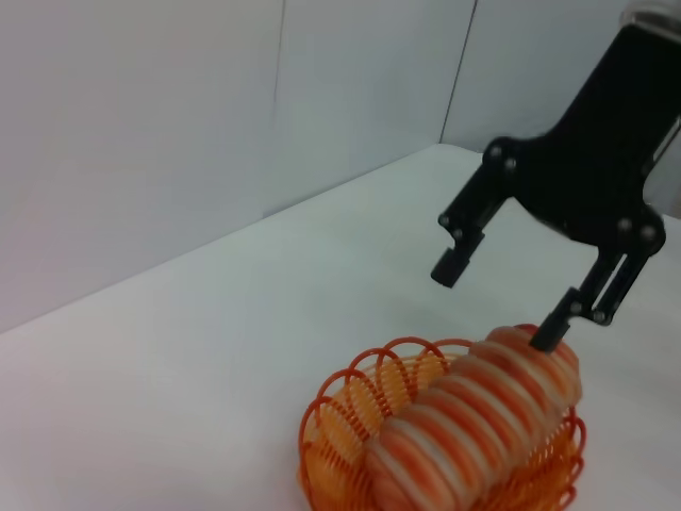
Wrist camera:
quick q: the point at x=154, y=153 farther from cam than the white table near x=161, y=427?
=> Yep.
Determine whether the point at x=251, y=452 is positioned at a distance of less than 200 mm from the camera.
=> Nope.
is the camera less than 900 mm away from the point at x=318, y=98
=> Yep.
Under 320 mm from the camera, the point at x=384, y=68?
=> Nope.
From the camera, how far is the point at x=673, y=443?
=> ~421 mm.
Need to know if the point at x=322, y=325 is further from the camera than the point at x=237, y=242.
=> Nope.
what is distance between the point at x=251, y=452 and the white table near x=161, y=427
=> ~54 mm.
